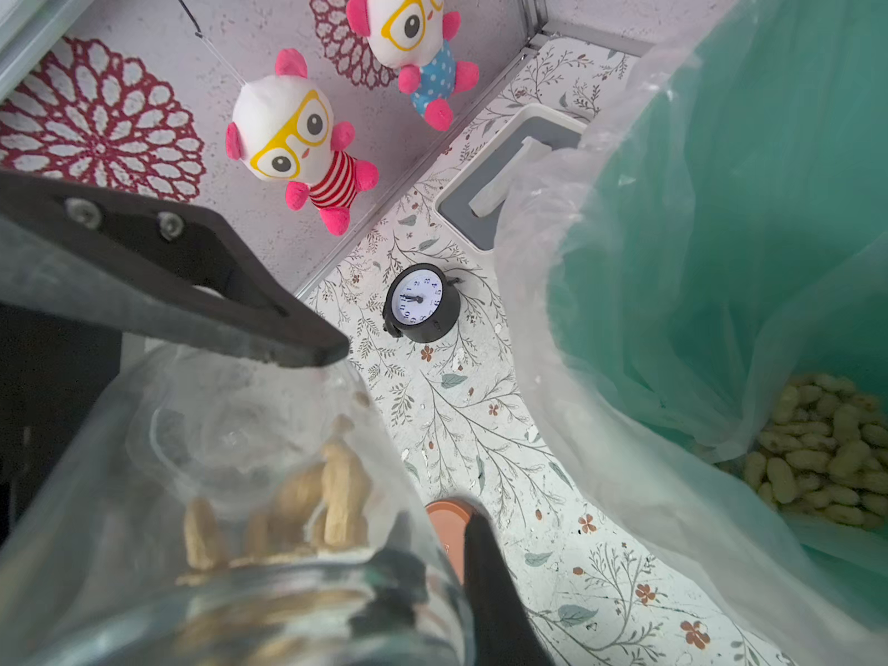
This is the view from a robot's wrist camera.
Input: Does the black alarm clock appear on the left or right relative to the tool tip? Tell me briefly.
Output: My answer: left.
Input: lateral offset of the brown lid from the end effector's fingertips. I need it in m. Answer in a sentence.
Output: My estimate is 0.008 m right.
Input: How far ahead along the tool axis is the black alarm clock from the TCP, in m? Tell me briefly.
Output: Still 0.344 m.
